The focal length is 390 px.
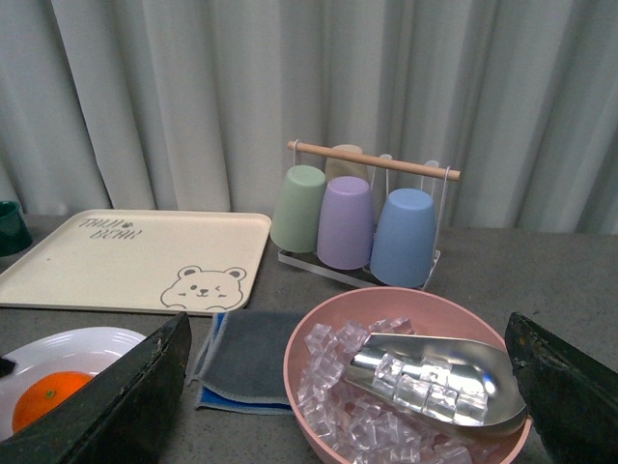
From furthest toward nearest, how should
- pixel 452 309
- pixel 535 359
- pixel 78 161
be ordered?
pixel 78 161 → pixel 452 309 → pixel 535 359

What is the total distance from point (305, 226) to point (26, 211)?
62.4 centimetres

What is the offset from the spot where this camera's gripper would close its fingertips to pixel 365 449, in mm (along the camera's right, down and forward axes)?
(37, 146, 203)

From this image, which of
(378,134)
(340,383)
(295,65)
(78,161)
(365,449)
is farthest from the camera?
(78,161)

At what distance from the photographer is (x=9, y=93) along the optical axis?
24.70 inches

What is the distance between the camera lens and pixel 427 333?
1.306ft

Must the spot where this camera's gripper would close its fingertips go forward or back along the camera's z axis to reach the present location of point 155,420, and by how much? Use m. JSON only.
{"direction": "back", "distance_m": 0.018}

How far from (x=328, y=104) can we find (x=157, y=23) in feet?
0.930

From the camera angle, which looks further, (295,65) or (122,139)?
(122,139)

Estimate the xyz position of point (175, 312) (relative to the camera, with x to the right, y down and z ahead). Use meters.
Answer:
(-0.178, 0.101, 0.510)

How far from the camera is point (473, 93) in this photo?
639mm

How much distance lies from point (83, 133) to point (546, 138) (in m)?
0.810

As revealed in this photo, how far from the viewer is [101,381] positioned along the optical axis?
7.3cm

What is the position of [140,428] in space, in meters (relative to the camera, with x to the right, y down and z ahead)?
(-0.034, 0.038, 0.076)

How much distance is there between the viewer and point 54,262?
2.033ft

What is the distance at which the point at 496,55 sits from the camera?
0.607m

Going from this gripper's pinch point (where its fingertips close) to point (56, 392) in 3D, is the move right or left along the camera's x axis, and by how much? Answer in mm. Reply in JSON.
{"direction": "left", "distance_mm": 243}

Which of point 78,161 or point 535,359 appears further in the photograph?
point 78,161

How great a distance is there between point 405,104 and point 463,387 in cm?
49.3

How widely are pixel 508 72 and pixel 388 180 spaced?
0.267 metres

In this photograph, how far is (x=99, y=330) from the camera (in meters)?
0.445

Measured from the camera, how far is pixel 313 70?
1.973 ft

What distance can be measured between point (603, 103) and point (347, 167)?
408 mm

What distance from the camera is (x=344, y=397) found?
1.120 ft

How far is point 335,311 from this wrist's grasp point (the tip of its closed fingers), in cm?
29.3

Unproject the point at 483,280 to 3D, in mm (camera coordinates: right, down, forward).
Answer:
(264, 67, 581)

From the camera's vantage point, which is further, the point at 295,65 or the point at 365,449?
the point at 295,65
